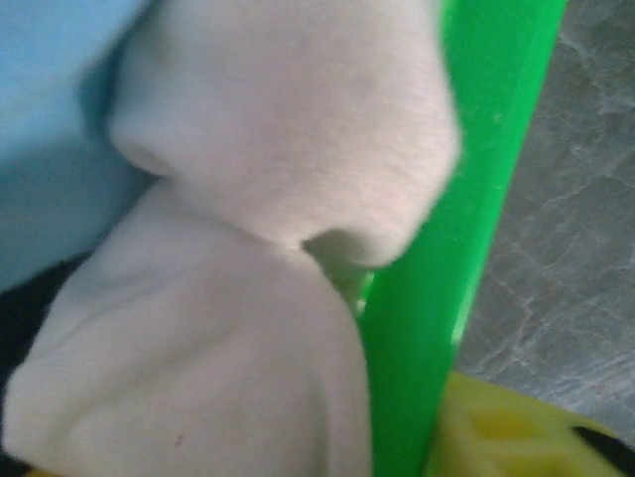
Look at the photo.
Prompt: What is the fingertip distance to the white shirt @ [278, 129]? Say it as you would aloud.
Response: six centimetres

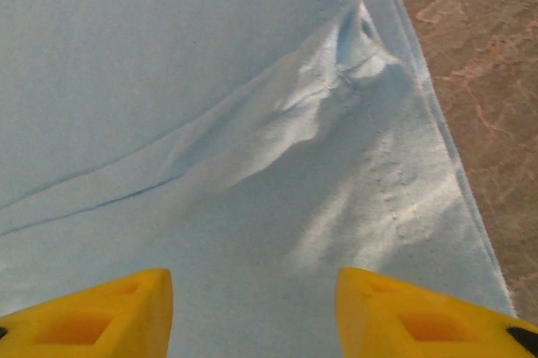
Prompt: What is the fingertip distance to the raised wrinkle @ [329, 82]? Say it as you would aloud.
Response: seven centimetres

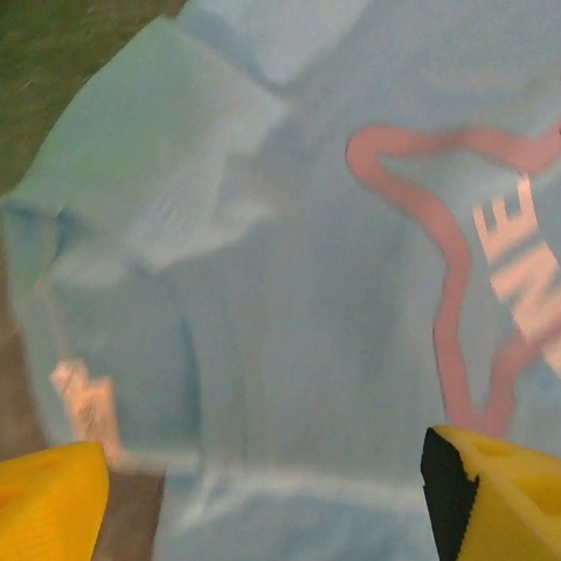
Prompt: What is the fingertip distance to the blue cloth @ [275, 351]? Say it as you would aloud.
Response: nine centimetres

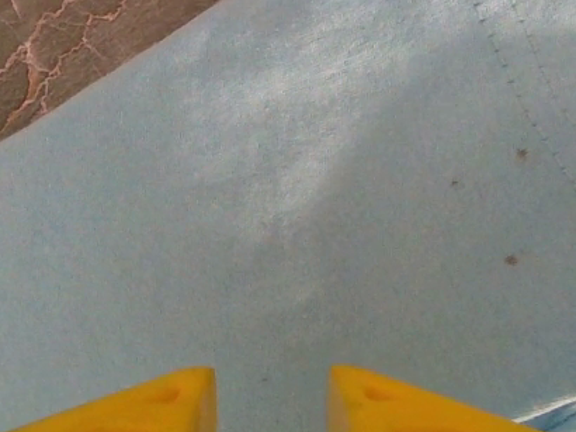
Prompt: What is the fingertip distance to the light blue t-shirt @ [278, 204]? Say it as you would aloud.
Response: four centimetres

